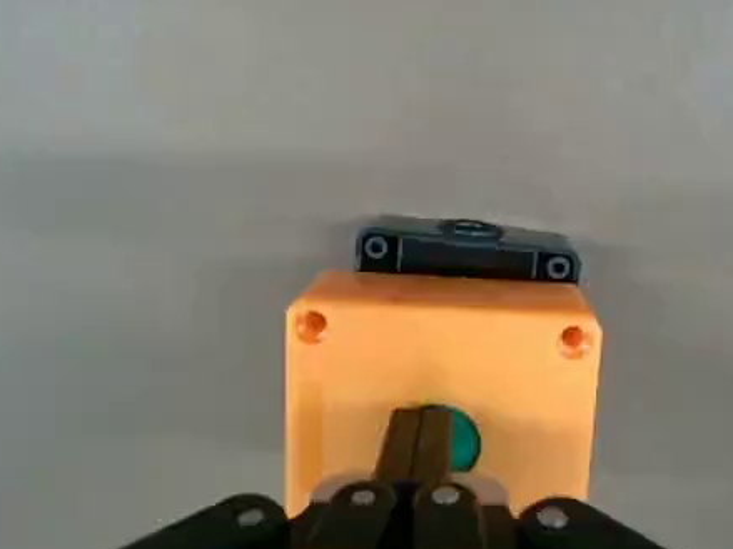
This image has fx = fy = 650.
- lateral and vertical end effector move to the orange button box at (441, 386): 0.2 in right, 0.5 in up
